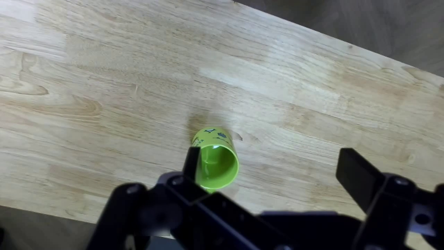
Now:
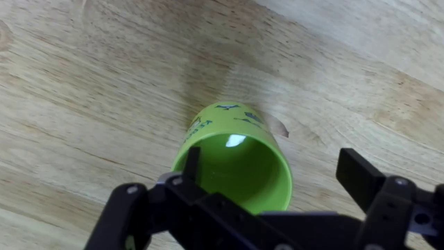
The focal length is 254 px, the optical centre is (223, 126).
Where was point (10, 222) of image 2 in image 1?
[100, 202]
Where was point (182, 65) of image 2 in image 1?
[185, 112]
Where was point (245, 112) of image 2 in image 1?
[218, 133]
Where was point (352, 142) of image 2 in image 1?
[274, 139]
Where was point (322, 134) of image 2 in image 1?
[259, 137]
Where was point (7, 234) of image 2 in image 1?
[98, 210]
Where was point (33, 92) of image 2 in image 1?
[112, 133]
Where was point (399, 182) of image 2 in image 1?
on the gripper
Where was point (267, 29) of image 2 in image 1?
[225, 91]
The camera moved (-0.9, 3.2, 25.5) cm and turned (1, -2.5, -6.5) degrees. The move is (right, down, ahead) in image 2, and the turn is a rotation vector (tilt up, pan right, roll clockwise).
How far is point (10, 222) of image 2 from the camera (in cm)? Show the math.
Match in image 1: (100, 202)
Lens distortion: small
Without the rotation = (100, 202) rotated by (-1, 2.5, 6.5) degrees = (105, 192)
Parallax in x = 105 - 10 = 95 px
Pixels from centre = 105 - 223 = -118 px
Depth = (focal length * move right - pixels from centre * move ahead) / parallax = (254 * (-0.9) - (-118) * 25.5) / 95 = (-228.6 - (-3009)) / 95 = 2780.4 / 95 = 29.3 cm
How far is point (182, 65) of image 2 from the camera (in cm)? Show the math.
Match in image 1: (185, 112)
Lens distortion: small
Without the rotation = (185, 112) rotated by (-1, 2.5, 6.5) degrees = (198, 113)
Parallax in y = 113 - 65 = 48 px
Pixels from centre = 113 - 126 = -13 px
Depth = (focal length * move down - pixels from centre * move ahead) / parallax = (254 * 3.2 - (-13) * 25.5) / 48 = (812.8 - (-331.5)) / 48 = 1144.3 / 48 = 23.8 cm
